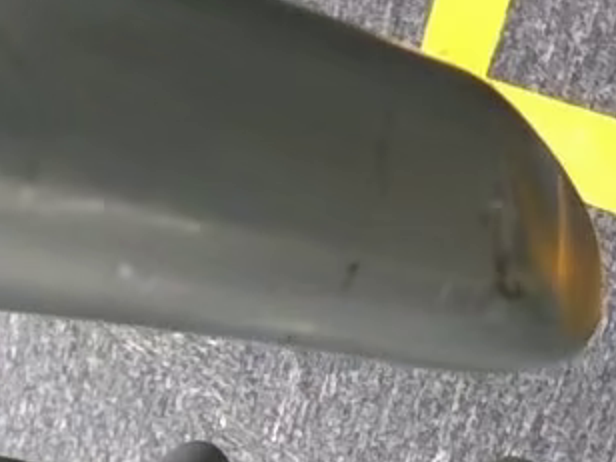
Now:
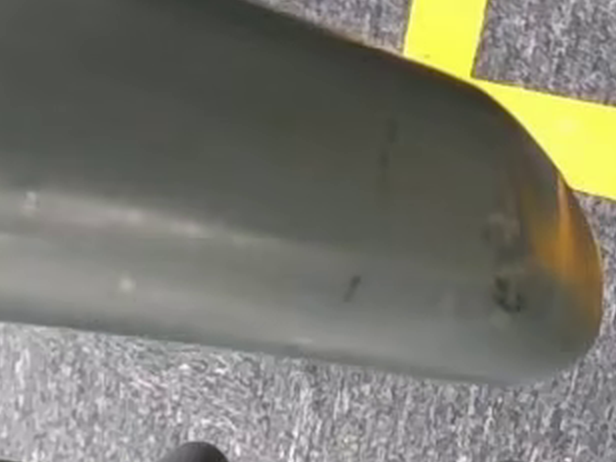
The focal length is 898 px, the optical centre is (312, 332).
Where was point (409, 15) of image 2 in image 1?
[430, 7]
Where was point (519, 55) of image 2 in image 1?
[536, 59]
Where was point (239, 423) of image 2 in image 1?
[226, 395]
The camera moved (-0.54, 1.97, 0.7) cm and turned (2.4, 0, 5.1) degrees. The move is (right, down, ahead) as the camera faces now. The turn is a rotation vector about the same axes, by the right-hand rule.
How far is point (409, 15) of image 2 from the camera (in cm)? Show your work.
Same point in image 1: (430, 7)
Lens distortion: small
With the camera's turn undone = (430, 7) rotated by (-2.4, 0, -5.1) degrees = (401, 40)
Disparity in y = 40 - 15 = 25 px
Pixels from centre = 40 - 332 = -292 px
Depth = (focal length · move down - pixels from centre · move ahead) / disparity = (898 · 1.97 - (-292) · 0.7) / 25 = (1769.06 - (-204.4)) / 25 = 1973.46 / 25 = 78.9 cm
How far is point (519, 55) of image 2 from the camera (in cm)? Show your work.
Same point in image 1: (536, 59)
Lens distortion: small
With the camera's turn undone = (536, 59) rotated by (-2.4, 0, -5.1) degrees = (510, 81)
Disparity in y = 81 - 55 = 26 px
Pixels from centre = 81 - 332 = -251 px
Depth = (focal length · move down - pixels from centre · move ahead) / disparity = (898 · 1.97 - (-251) · 0.7) / 26 = (1769.06 - (-175.7)) / 26 = 1944.76 / 26 = 74.8 cm
